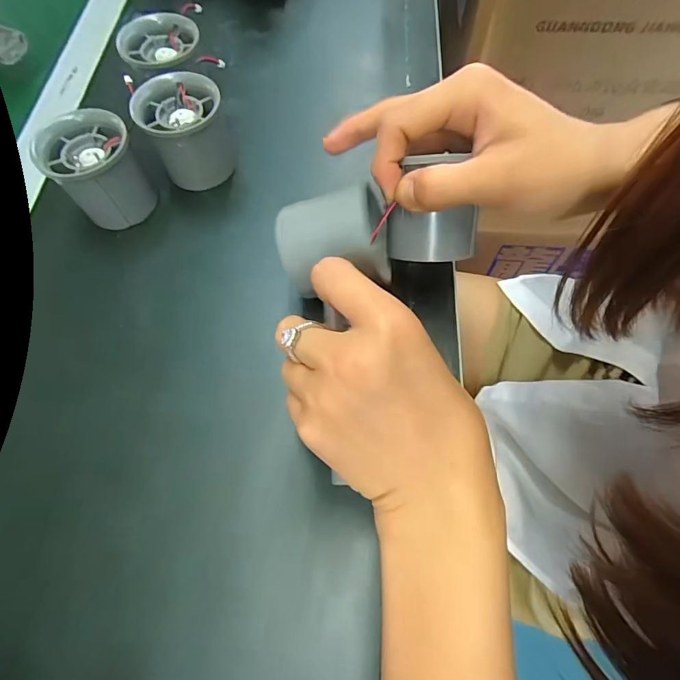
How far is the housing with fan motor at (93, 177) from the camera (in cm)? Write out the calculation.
Endpoints: (54, 119), (150, 215)
True size ≈ 8.8 cm
Apparent size = √((150 - 54)² + (215 - 119)²) = 136 px
Focal length ≈ 390 px
Distance = focal length · true size / apparent size = 390 · 8.8 / 136 = 25.2 cm
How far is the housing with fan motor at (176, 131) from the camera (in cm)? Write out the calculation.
Endpoints: (154, 77), (223, 183)
True size ≈ 8.8 cm
Apparent size = √((223 - 154)² + (183 - 77)²) = 126 px
Distance = focal length · true size / apparent size = 390 · 8.8 / 126 = 27.2 cm
